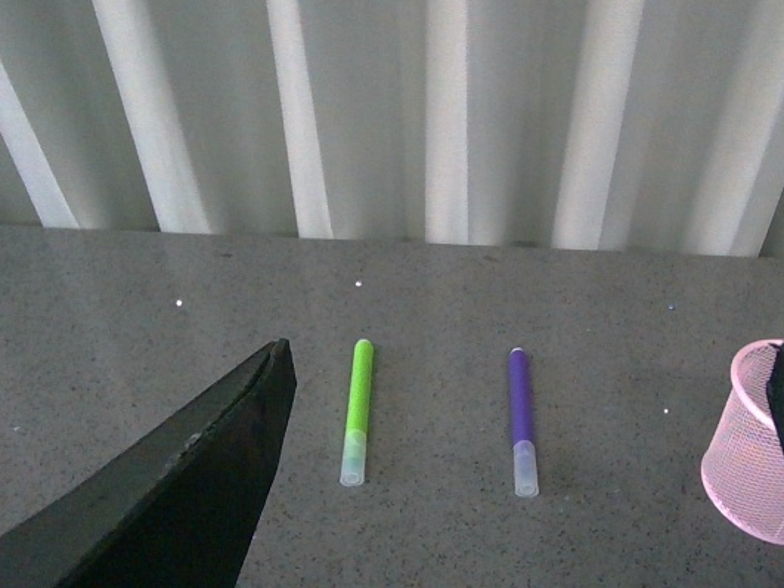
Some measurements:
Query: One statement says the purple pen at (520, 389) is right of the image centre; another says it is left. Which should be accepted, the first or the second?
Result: The first.
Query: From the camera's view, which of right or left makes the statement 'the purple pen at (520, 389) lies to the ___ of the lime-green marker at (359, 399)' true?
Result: Right.
